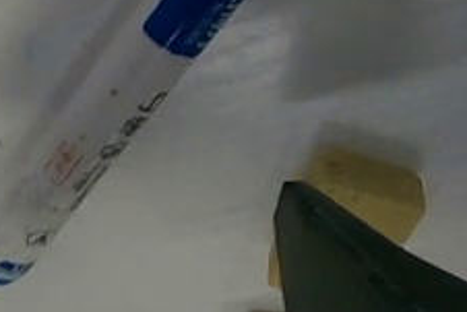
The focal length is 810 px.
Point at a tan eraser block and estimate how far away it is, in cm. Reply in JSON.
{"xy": [377, 191], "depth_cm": 15.9}
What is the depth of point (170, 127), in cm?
17.3
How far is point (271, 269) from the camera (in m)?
0.181
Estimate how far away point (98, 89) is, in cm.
15.7
